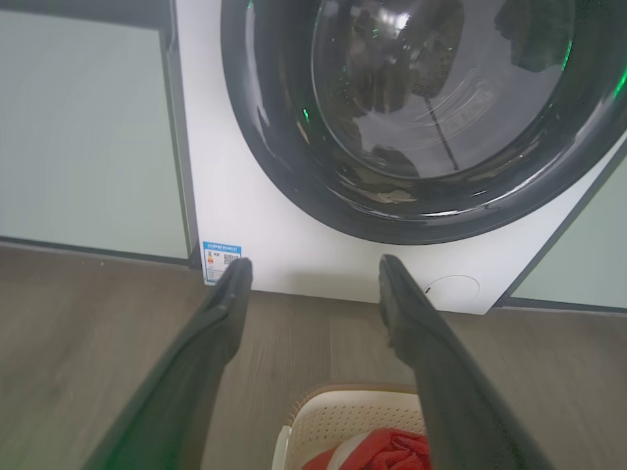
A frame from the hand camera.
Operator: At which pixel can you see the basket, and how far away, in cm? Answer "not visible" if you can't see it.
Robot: (338, 418), 43.0 centimetres
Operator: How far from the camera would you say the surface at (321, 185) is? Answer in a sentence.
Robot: In this image, the depth of the surface at (321, 185) is roughly 44.7 centimetres.
